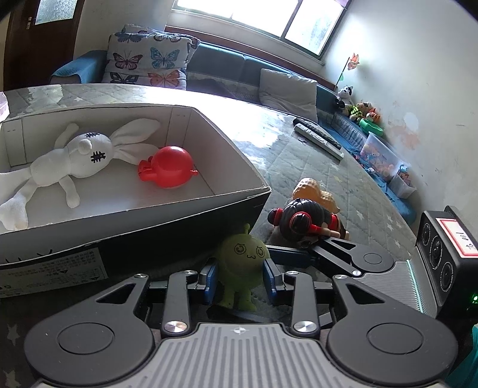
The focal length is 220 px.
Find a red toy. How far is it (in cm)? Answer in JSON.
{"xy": [170, 170], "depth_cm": 22.0}
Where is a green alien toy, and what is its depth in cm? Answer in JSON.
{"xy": [243, 263], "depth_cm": 16.1}
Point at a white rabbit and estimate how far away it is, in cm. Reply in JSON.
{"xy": [78, 155], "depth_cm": 17.9}
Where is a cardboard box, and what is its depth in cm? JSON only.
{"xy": [239, 194], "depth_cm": 17.6}
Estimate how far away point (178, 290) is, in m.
0.085
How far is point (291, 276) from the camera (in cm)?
10.7
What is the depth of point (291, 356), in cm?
4.9
